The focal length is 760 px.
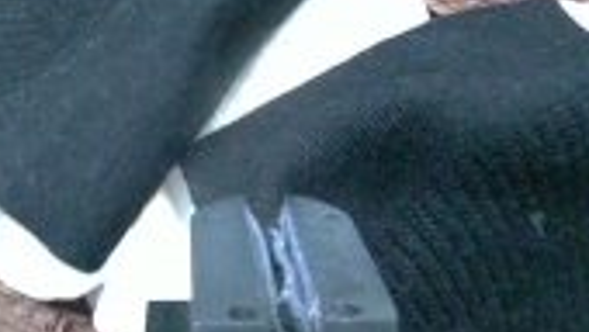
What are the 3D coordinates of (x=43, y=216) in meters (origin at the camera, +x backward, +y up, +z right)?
(-0.115, -0.008, -0.040)

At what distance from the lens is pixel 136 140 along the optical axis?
116mm

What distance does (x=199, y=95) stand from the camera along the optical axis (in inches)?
4.80

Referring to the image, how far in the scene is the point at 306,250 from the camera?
92mm

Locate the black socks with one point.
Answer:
(486, 195)

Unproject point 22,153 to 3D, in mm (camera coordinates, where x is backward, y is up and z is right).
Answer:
(-116, 2, -43)

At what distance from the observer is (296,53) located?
140 mm

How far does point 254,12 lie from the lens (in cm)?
12.2

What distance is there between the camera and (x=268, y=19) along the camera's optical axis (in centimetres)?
12.6

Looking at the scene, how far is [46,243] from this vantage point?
116 millimetres

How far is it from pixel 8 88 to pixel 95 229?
78 mm

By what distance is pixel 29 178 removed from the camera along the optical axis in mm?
115
